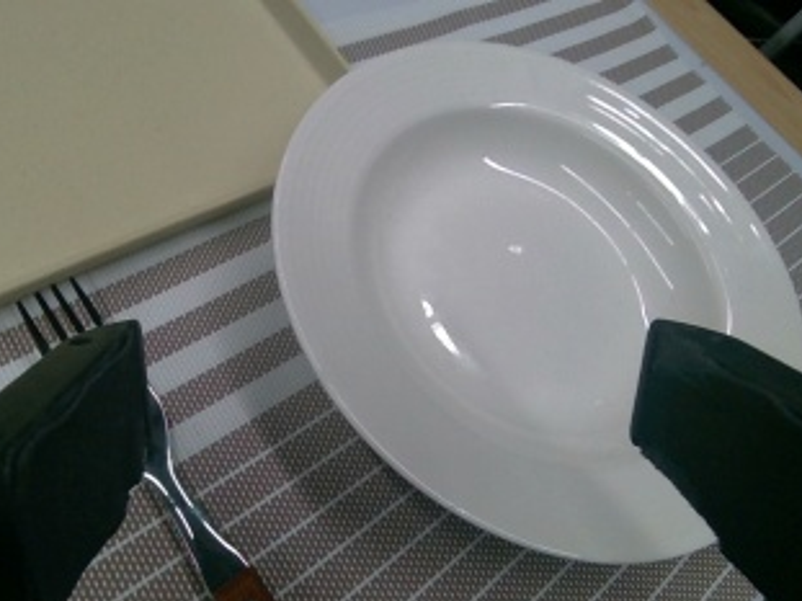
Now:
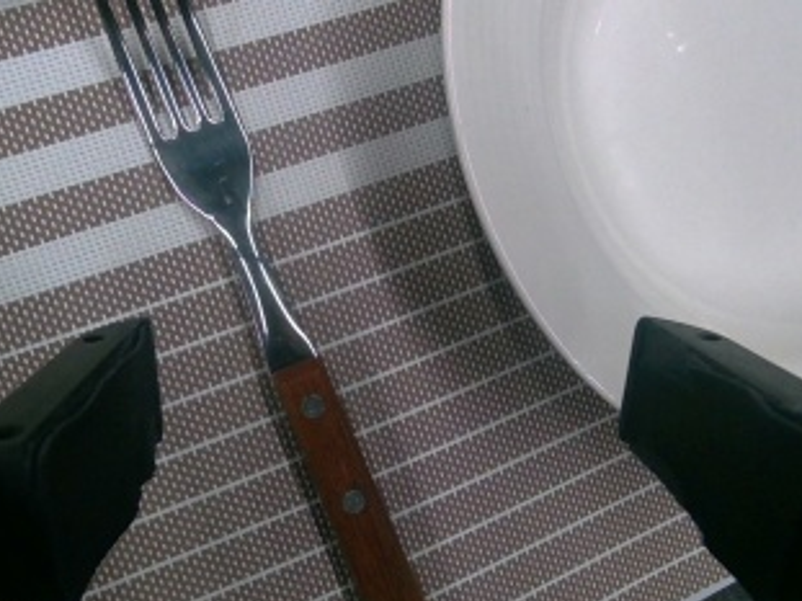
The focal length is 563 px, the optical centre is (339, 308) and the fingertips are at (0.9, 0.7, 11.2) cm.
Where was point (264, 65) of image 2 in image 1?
[164, 344]
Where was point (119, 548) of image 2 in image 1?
out of view
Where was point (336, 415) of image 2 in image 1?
out of view
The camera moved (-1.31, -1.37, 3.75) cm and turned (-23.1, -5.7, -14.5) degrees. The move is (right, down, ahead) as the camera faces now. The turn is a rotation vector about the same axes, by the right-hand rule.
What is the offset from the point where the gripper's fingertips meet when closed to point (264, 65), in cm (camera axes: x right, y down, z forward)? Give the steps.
In image 1: (164, 344)
Lens distortion: small
Corrected for the turn = (164, 344) rotated by (23.1, 5.7, 14.5) degrees = (240, 72)
Parallax in x = 240 - 264 = -24 px
Pixels from centre = 240 - 339 = -99 px
Depth = (focal length * move right - pixels from centre * move ahead) / parallax = (563 * (-1.31) - (-99) * 3.75) / (-24) = (-737.53 - (-371.25)) / (-24) = -366.28 / (-24) = 15.3 cm
Right of the camera = (x - centre x) * depth / focal length = (264 - 339) * 15.3 / 563 = -2.0 cm
Down from the camera = (y - centre y) * depth / focal length = (65 - 308) * 15.3 / 563 = -6.6 cm
From the fingertips = (right, down, depth) - fingertips = (-2.0, -6.6, 15.3) - (0.9, 0.7, 11.2) = (-2.9, -7.3, 4.1) cm
If I closed now, would that point be between the fingertips? no
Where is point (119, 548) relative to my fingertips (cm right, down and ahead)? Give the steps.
In image 1: out of view, so can't triangulate
Estimated depth ~ 14.3 cm
Right of the camera = (x - centre x) * depth / focal length = (119 - 339) * 14.3 / 563 = -5.6 cm
Down from the camera = (y - centre y) * depth / focal length = (548 - 308) * 14.3 / 563 = 6.1 cm
From the fingertips = (right, down, depth) - fingertips = (-5.6, 6.1, 14.3) - (0.9, 0.7, 11.2) = (-6.5, 5.4, 3.1) cm
If I closed now, would that point be between the fingertips? no
